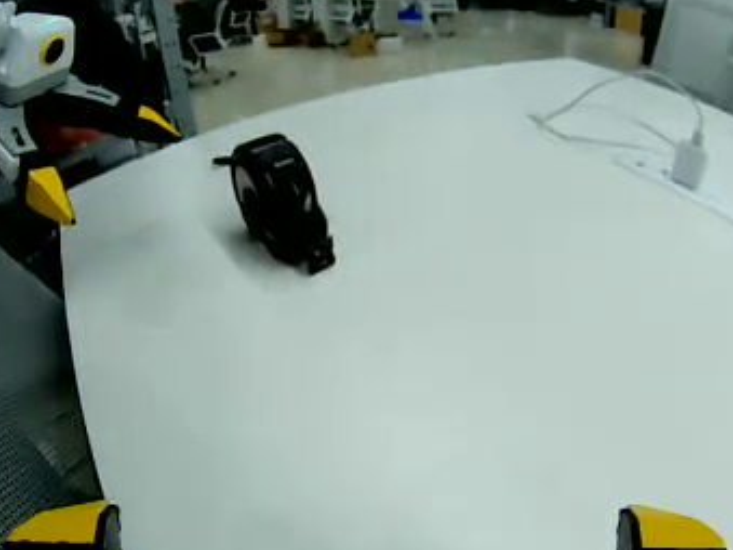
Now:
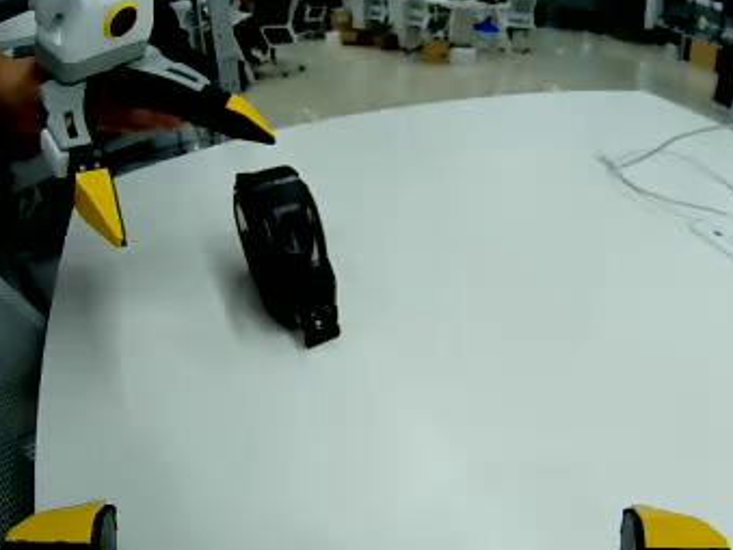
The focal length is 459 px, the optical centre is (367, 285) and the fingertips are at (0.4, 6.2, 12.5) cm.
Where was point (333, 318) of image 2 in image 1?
[329, 247]
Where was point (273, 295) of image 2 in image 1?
[275, 238]
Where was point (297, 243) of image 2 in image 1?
[296, 187]
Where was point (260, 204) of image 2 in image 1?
[260, 162]
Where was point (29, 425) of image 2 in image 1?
[58, 392]
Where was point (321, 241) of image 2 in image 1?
[311, 188]
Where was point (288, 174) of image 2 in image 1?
[278, 138]
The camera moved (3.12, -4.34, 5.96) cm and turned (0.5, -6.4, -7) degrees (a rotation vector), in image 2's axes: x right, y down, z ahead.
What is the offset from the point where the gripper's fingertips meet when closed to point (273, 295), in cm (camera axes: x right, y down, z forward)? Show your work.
In image 1: (275, 238)
Lens distortion: small
With the camera's turn undone = (275, 238) rotated by (-0.5, 6.4, 7) degrees = (333, 235)
Disparity in x = 333 - 273 = 60 px
Pixels from centre = 333 - 367 = -34 px
Depth = (focal length · move right - pixels from centre · move ahead) / disparity = (459 · 3.12 - (-34) · 5.96) / 60 = (1432.08 - (-202.64)) / 60 = 1634.72 / 60 = 27.2 cm
Right of the camera = (x - centre x) · depth / focal length = (273 - 367) · 27.2 / 459 = -5.6 cm
Down from the camera = (y - centre y) · depth / focal length = (295 - 285) · 27.2 / 459 = 0.6 cm
From the fingertips = (right, down, depth) - fingertips = (-5.6, 0.6, 27.2) - (0.4, 6.2, 12.5) = (-6.0, -5.6, 14.7) cm
Is that point where the fingertips would close? no
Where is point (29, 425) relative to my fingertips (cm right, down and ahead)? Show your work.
In image 1: (58, 392)
Lens distortion: too large to triangulate
Depth by eye ≈ 24.4 cm
Right of the camera ≈ -23.5 cm
Down from the camera ≈ 9.7 cm
From the fingertips = (right, down, depth) - fingertips = (-23.5, 9.7, 24.4) - (0.4, 6.2, 12.5) = (-23.9, 3.5, 11.9) cm
Is that point where the fingertips would close? no
